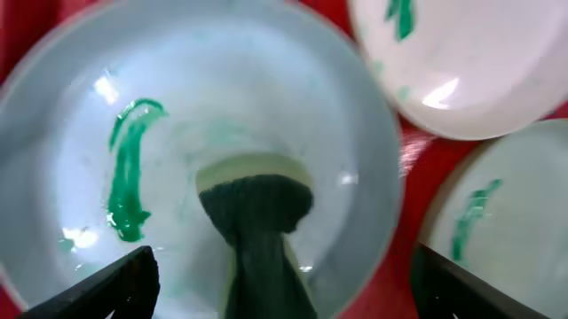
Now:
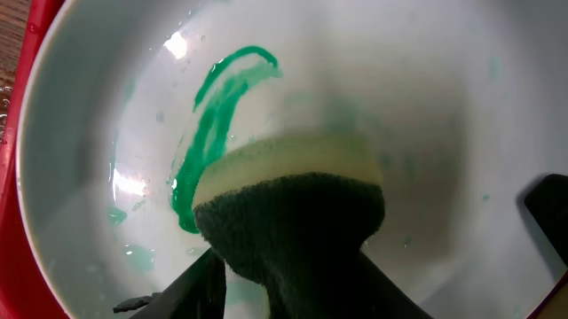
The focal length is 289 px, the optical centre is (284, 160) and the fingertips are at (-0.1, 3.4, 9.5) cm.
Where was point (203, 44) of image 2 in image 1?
[104, 103]
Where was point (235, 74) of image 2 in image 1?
[134, 120]
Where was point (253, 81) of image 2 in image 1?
[148, 122]
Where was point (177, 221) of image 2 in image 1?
[116, 236]
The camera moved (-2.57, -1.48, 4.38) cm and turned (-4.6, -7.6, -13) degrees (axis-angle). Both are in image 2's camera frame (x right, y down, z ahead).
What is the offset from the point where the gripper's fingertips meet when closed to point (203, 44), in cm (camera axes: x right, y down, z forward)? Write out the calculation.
In image 1: (104, 103)
Lens distortion: small, but the point shifts too little to triangulate reliably
Estimated depth ≈ 8.8 cm
Right of the camera = (x − centre x) × depth / focal length = (203 − 284) × 8.8 / 289 = -2.5 cm
Down from the camera = (y − centre y) × depth / focal length = (44 − 160) × 8.8 / 289 = -3.5 cm
From the fingertips = (right, down, depth) − fingertips = (-2.5, -3.5, 8.8) − (-0.1, 3.4, 9.5) = (-2.4, -6.9, -0.7) cm
Would the fingertips close on that exact spot? no
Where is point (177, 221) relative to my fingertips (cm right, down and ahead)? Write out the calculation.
In image 1: (116, 236)
Lens distortion: small
Corrected for the turn = (116, 236) rotated by (4.6, 7.6, 13) degrees = (156, 175)
Parallax in y = 175 − 221 = -46 px
Pixels from centre = 175 − 160 = 15 px
Depth = (focal length × move down − pixels from centre × move ahead) / parallax = (289 × (-1.48) − 15 × 4.38) / (-46) = (-427.72 − 65.7) / (-46) = -493.42 / (-46) = 10.7 cm
Right of the camera = (x − centre x) × depth / focal length = (177 − 284) × 10.7 / 289 = -4.0 cm
Down from the camera = (y − centre y) × depth / focal length = (221 − 160) × 10.7 / 289 = 2.3 cm
From the fingertips = (right, down, depth) − fingertips = (-4.0, 2.3, 10.7) − (-0.1, 3.4, 9.5) = (-3.9, -1.1, 1.2) cm
Would the fingertips close on that exact spot? no
